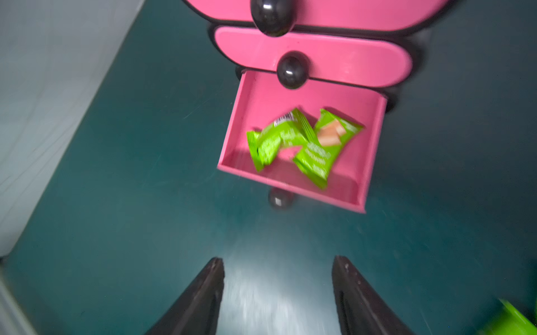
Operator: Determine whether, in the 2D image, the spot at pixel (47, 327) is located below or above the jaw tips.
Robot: below
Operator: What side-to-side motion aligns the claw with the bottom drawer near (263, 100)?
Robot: 0.016 metres to the left
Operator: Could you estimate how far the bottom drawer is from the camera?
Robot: approximately 0.261 metres
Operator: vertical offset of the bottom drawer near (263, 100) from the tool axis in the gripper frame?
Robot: 0.045 metres up
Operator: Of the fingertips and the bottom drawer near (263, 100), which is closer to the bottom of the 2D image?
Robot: the fingertips
